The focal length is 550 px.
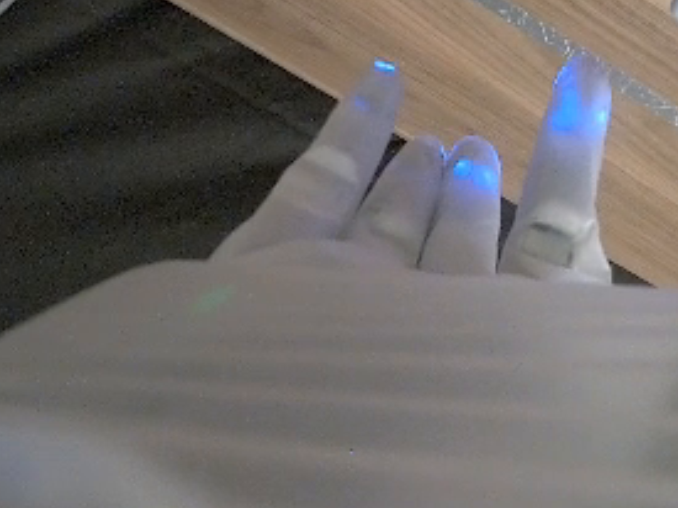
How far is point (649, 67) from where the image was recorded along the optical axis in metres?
0.34

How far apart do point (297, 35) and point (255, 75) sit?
0.289 ft

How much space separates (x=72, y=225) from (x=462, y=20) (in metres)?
0.40

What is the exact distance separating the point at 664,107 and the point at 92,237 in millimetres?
516

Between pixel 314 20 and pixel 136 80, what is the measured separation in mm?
204

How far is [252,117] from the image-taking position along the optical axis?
61.1cm

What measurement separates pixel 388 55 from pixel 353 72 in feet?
0.20

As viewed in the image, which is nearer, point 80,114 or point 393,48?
point 393,48

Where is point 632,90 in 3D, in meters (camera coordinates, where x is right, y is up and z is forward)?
(0.217, 0.113, 0.363)

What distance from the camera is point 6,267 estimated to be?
1.892 feet

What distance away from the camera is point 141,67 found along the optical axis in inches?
24.13

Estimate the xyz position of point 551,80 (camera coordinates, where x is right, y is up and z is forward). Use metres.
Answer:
(0.169, 0.129, 0.405)

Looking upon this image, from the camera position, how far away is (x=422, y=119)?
55.5 cm

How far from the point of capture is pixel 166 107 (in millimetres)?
608

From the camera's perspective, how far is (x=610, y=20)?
325 mm

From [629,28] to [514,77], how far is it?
11.5cm

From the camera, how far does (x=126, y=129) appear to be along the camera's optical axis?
1.976 feet

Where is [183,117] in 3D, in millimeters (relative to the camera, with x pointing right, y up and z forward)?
(-147, 130, 608)

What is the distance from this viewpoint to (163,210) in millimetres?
592
